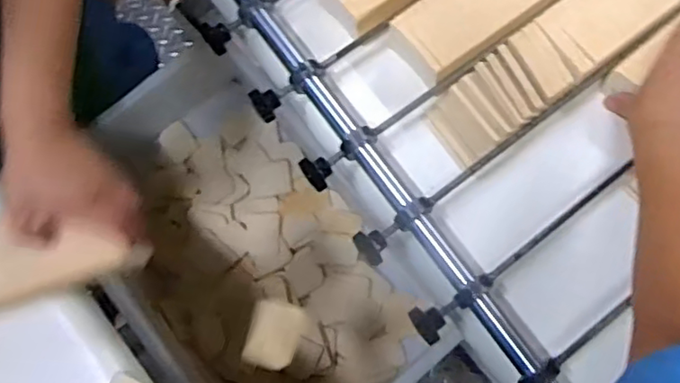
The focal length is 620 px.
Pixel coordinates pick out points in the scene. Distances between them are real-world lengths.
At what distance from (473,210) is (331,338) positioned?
48.7 cm

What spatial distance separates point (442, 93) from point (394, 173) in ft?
0.315

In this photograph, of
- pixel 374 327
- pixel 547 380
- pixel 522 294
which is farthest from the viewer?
pixel 374 327

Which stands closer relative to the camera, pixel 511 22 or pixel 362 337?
pixel 511 22

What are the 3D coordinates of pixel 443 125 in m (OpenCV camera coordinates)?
(0.105, -0.067, 0.622)

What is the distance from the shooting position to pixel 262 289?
103.9 cm

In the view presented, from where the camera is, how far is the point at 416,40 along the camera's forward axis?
2.012 ft

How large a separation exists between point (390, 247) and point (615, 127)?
1.529ft

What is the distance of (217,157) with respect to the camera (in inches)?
39.65

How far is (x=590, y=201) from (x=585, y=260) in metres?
0.058

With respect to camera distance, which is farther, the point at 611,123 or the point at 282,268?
the point at 282,268

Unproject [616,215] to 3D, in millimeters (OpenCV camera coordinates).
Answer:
(267, 23, 586)

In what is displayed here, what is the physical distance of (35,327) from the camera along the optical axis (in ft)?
2.729

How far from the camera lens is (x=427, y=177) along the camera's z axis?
2.074ft

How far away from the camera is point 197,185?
3.262ft

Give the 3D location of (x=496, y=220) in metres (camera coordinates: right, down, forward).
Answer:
(0.156, 0.029, 0.608)

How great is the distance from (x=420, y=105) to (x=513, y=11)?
0.441ft

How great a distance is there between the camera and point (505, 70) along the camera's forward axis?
607 mm

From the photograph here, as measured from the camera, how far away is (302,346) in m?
0.983

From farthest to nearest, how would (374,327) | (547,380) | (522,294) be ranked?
(374,327) > (522,294) > (547,380)

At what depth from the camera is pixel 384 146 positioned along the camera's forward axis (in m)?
0.633

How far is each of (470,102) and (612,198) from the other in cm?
16.6

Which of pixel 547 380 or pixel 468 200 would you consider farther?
pixel 468 200
